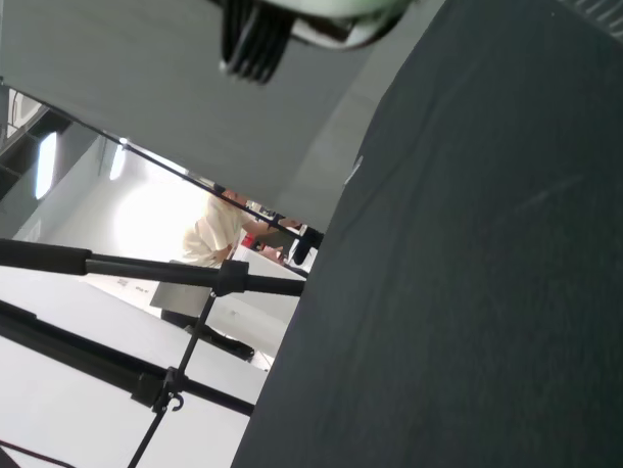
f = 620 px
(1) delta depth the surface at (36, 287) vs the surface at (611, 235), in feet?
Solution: 8.2 feet
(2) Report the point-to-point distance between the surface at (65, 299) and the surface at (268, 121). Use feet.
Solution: 5.0 feet
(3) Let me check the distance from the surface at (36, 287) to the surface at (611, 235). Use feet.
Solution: 9.2 feet
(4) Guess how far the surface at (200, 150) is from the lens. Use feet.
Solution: 5.8 feet
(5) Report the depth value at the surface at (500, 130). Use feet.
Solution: 1.0 feet
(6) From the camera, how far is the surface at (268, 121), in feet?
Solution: 5.3 feet
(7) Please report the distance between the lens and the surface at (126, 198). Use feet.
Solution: 20.4 feet
